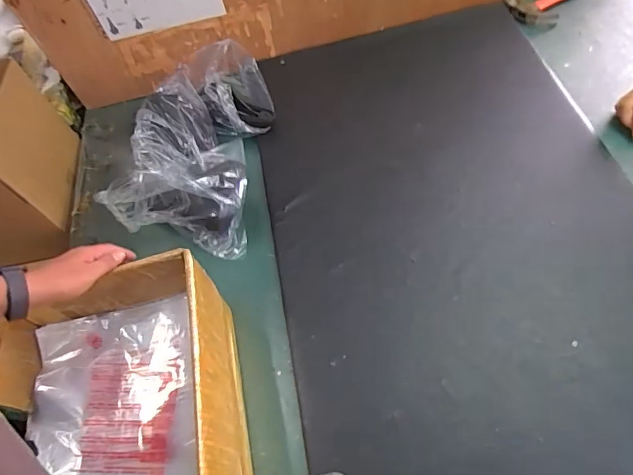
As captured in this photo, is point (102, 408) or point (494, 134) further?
point (494, 134)

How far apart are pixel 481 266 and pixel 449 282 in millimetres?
67

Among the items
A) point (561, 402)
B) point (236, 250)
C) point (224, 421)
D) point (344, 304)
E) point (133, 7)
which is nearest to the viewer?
point (224, 421)

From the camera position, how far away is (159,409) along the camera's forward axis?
696 mm

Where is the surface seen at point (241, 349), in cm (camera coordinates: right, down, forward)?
(-13.5, 20.3, 80.1)

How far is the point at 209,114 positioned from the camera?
39.75 inches

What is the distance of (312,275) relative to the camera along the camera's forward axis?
0.847 metres

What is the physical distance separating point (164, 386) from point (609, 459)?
0.669 metres

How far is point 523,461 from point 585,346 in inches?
8.43

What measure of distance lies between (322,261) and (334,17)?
636 millimetres

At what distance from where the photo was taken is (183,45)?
3.591 feet

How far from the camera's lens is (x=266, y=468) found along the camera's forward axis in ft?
2.307

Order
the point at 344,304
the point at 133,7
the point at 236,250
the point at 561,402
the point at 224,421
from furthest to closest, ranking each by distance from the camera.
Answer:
1. the point at 133,7
2. the point at 236,250
3. the point at 344,304
4. the point at 561,402
5. the point at 224,421

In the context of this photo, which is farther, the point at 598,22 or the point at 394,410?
the point at 598,22

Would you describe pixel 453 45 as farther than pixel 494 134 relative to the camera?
Yes

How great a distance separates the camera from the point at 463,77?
3.311 feet

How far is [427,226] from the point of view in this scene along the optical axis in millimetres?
856

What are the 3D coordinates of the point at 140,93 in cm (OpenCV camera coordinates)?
(-47.5, -38.8, 119.0)

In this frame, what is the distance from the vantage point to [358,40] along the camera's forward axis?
1.113 metres

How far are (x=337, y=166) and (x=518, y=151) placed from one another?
370 millimetres

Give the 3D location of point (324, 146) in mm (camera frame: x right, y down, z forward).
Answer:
(18, -206, 996)

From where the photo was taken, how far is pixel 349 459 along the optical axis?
2.210ft

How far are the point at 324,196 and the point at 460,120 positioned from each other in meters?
0.341
